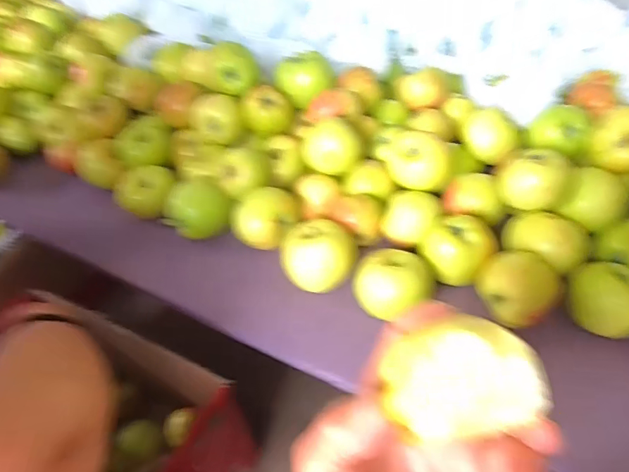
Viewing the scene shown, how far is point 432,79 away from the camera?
554mm

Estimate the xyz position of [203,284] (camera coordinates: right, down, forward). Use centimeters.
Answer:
(-12.1, 5.2, 47.9)

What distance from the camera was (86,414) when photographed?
257 millimetres

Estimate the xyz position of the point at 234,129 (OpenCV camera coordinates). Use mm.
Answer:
(-98, -131, 541)

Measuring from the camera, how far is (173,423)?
0.67 m

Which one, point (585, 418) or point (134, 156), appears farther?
point (134, 156)

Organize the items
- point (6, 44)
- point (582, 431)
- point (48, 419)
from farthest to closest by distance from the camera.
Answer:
point (6, 44) → point (582, 431) → point (48, 419)

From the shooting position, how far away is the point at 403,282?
379 mm

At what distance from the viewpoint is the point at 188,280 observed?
48.3 cm

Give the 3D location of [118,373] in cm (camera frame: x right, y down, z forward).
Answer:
(-32.2, 22.5, 72.9)

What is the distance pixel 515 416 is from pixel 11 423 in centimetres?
23.4

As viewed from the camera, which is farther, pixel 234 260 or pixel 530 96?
pixel 530 96

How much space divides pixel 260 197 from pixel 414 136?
176 mm

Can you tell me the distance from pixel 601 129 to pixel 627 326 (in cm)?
18.8

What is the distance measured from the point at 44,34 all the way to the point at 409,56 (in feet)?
1.87

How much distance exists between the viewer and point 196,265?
51.0 cm

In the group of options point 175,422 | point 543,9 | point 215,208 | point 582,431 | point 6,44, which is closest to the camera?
point 582,431

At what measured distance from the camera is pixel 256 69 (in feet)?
1.75

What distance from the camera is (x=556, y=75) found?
1.890ft

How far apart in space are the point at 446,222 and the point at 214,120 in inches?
11.93

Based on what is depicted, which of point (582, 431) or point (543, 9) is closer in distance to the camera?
point (582, 431)

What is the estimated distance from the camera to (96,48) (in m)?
0.70

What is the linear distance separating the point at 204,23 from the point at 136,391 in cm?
61.4
